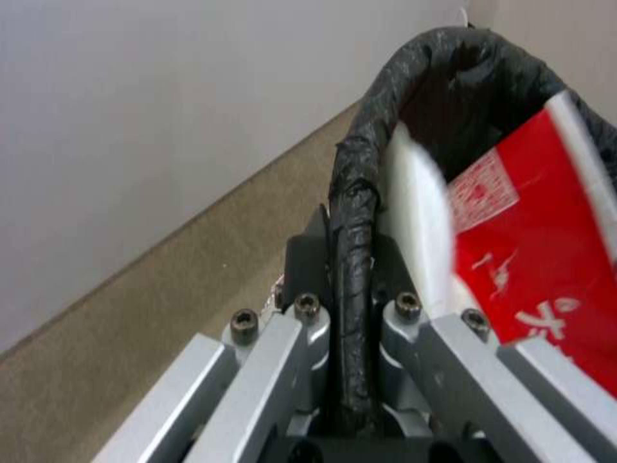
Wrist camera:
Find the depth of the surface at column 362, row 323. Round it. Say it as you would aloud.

Four inches

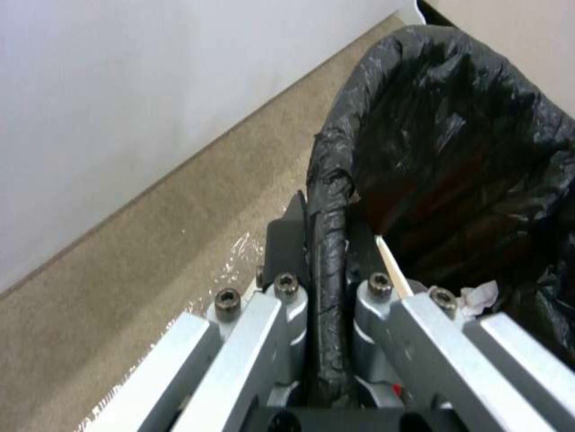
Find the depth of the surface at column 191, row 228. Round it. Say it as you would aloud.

Twenty-two inches

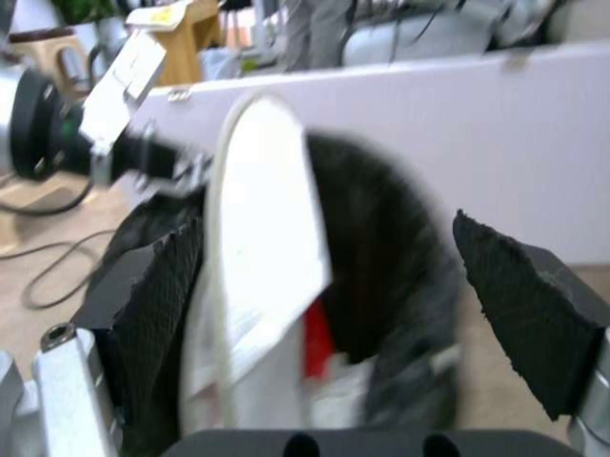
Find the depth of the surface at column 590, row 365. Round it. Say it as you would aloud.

Three inches

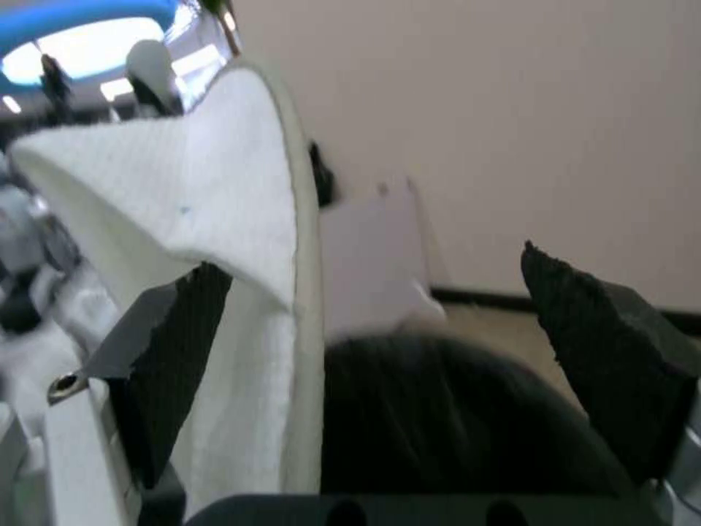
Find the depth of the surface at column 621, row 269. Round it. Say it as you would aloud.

Thirty-eight inches

